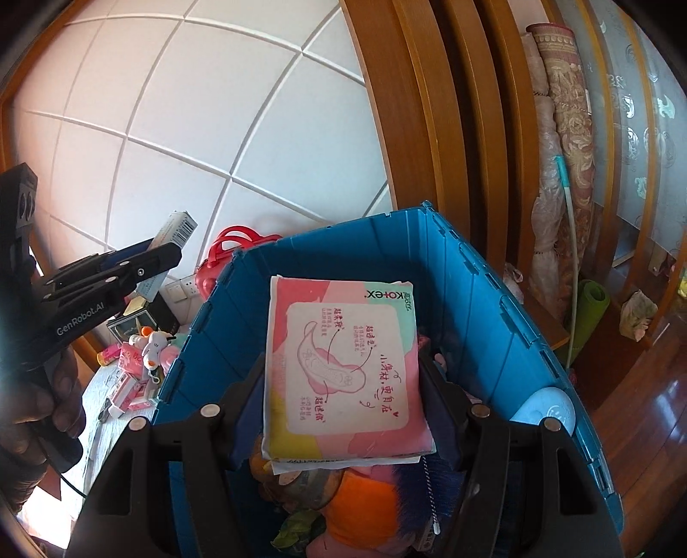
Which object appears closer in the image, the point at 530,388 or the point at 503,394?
the point at 530,388

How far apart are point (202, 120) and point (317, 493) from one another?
33.73 inches

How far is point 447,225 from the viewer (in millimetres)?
372

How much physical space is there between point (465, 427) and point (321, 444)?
0.173 ft

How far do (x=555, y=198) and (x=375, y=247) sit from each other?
67.4 cm

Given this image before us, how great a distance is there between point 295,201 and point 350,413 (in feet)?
2.412

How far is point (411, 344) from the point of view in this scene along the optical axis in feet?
0.368

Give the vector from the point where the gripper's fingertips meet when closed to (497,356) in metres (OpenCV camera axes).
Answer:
(0.164, 0.032, 0.111)

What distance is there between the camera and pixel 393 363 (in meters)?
0.107

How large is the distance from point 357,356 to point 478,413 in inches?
2.10

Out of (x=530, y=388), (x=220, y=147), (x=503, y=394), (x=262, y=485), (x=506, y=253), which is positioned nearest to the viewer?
(x=530, y=388)

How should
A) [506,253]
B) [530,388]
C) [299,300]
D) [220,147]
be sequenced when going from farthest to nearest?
[506,253], [220,147], [530,388], [299,300]

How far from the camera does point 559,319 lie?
88.1 centimetres

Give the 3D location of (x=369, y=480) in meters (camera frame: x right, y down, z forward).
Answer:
(0.025, 0.176, 0.200)

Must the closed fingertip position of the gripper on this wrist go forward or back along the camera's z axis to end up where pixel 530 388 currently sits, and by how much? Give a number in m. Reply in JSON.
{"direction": "forward", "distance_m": 0.048}

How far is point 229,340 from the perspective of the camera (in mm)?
387

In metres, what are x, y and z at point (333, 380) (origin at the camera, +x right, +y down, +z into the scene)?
(-0.004, 0.035, 0.100)

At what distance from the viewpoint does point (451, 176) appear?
0.589m

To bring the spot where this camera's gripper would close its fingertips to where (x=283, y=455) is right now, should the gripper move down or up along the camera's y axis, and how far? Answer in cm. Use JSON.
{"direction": "down", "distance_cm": 2.5}

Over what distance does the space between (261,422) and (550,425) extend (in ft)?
0.341

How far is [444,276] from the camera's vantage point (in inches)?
15.88

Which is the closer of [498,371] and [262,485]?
[498,371]

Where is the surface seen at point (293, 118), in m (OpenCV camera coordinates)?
(-0.134, -0.474, 0.602)

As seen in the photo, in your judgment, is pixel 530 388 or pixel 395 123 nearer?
pixel 530 388

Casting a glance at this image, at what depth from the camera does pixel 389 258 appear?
1.761ft

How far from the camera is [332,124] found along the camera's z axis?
24.63 inches

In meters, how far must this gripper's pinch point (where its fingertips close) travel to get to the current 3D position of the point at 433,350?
0.429
